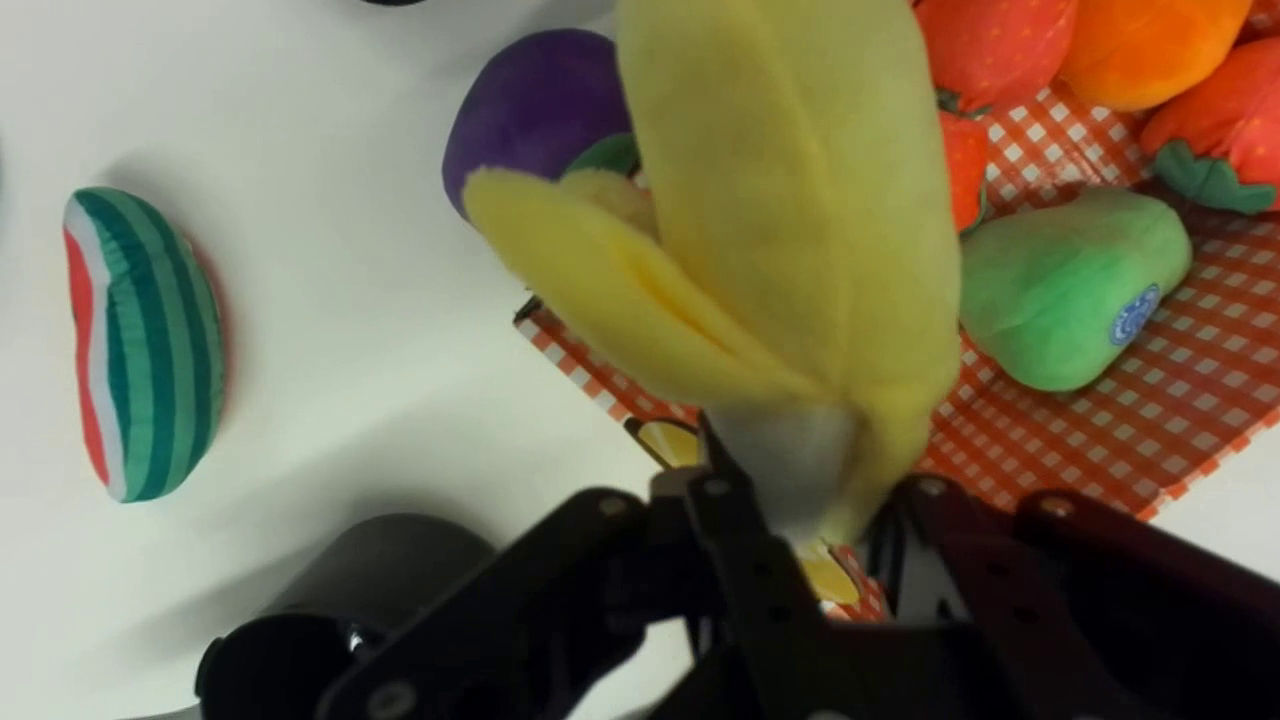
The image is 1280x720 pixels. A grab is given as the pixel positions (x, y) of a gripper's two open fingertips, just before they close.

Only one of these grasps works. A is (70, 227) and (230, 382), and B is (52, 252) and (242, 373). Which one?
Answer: B

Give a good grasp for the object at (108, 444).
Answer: [[54, 303], [256, 350]]

